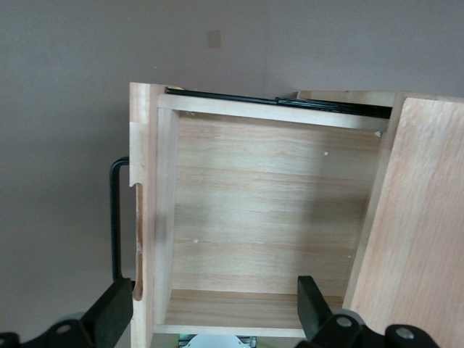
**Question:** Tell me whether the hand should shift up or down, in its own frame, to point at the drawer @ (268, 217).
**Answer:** down

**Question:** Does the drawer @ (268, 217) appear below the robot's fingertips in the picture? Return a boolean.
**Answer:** false

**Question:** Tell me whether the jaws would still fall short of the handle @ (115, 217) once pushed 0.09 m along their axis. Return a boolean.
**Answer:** true

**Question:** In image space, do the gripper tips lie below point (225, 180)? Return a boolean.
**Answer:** true

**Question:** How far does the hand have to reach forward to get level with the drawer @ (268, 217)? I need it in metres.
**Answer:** 0.220

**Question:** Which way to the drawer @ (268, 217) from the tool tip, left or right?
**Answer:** right

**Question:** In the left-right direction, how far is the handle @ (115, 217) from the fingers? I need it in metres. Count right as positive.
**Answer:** -0.121

